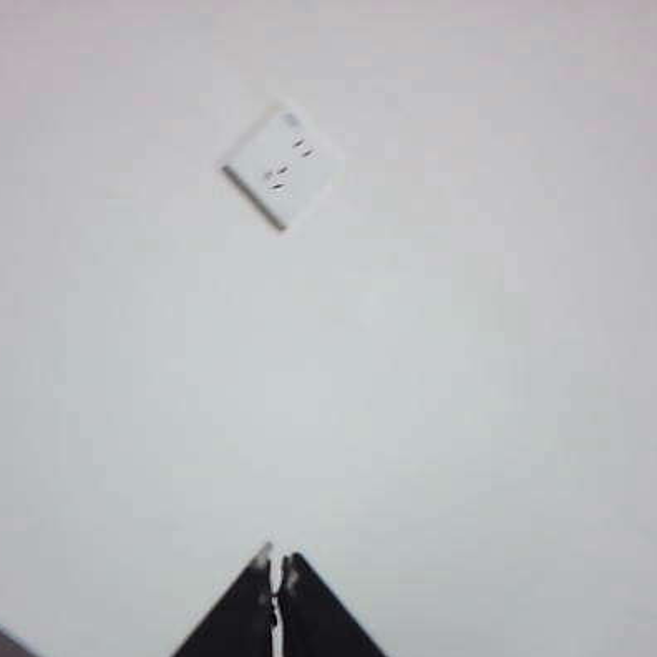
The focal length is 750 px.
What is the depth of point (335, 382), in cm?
81.1
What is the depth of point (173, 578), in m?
0.78
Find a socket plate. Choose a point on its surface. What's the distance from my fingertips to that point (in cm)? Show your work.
Where the fingertips would meet: at (284, 579), depth: about 12.3 cm
Socket plate: at (281, 166), depth: about 77.8 cm
Forward = object depth - fingertip depth = 77.8 - 12.3 = 65.5 cm
Right of the fingertips: about 0.2 cm
Down from the fingertips: about -26.9 cm
Straight-line distance = sqrt(forward^2 + right^2 + down^2) = sqrt(65.5^2 + 0.2^2 + (-26.9)^2) = 70.8 cm
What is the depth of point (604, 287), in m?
0.88
